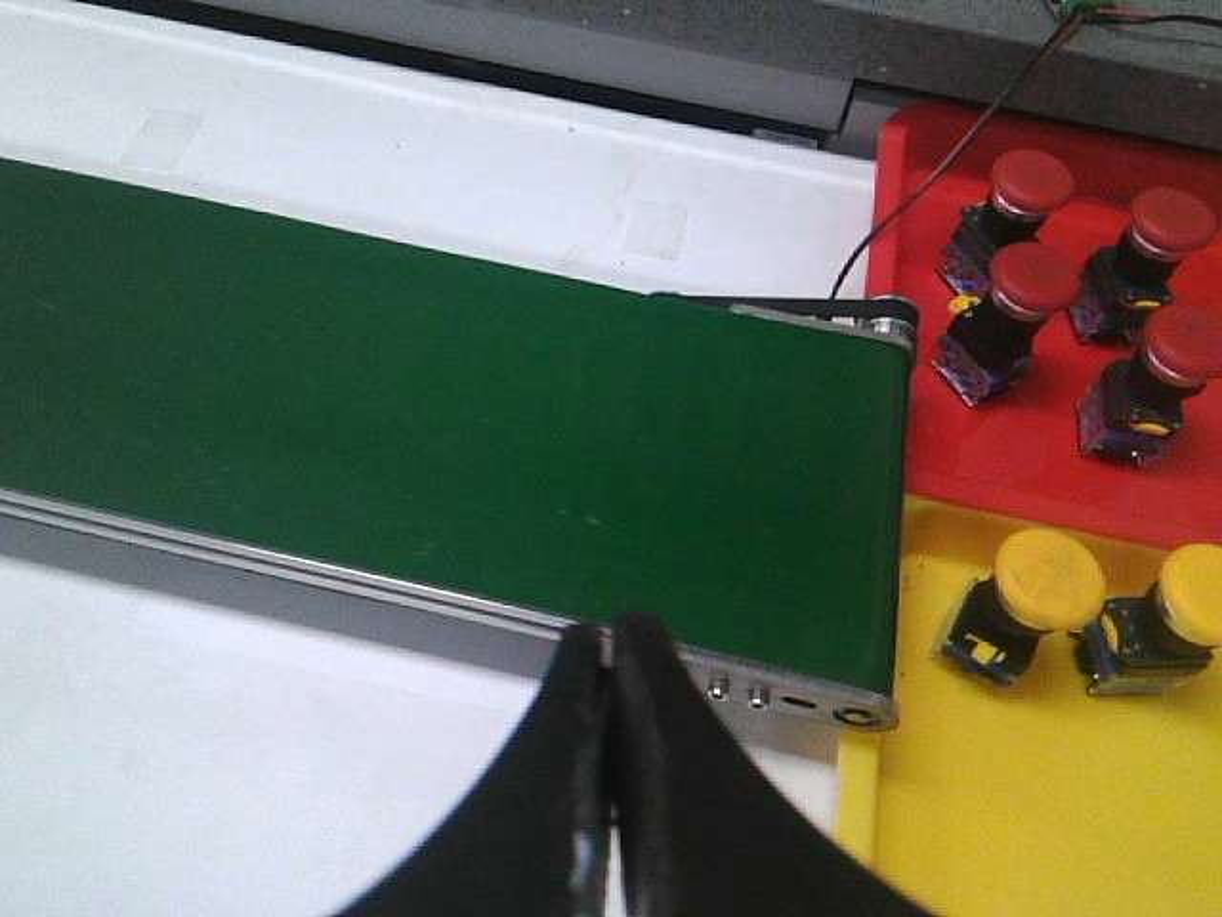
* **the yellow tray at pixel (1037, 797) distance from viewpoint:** 363 millimetres
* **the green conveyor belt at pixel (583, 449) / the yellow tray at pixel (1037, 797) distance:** 219 millimetres
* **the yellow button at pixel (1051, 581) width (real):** 36 millimetres
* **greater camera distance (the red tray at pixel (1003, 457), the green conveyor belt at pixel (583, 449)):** the red tray
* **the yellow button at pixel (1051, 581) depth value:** 327 millimetres
